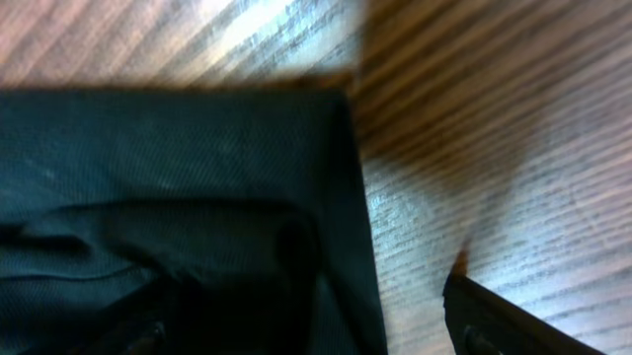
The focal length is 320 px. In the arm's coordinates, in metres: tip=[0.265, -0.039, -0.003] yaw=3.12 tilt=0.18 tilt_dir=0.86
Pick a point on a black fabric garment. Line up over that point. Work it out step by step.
Black fabric garment: pixel (192, 188)
Going straight down, the gripper lands at: (313, 289)
Gap right in the picture ≈ -0.032 m
Gap up in the picture ≈ 0.032 m
Picture right, in the arm's axes = (cos(yaw), sin(yaw)) = (cos(3.12), sin(3.12)) = (-1.000, 0.022)
Picture up, in the arm's axes = (-sin(yaw), cos(yaw)) = (-0.022, -1.000)
Move = gap right * picture right + gap up * picture up = -0.032 * (-1.000, 0.022) + 0.032 * (-0.022, -1.000) = (0.031, -0.033) m
Goal = tip + move = (0.265, -0.039) + (0.031, -0.033) = (0.296, -0.072) m
Distance to move = sqrt(0.031^2 + (-0.033)^2) = 0.045 m
Lined up before the move (within 0.02 m)? 0.045 >= 0.02, so no
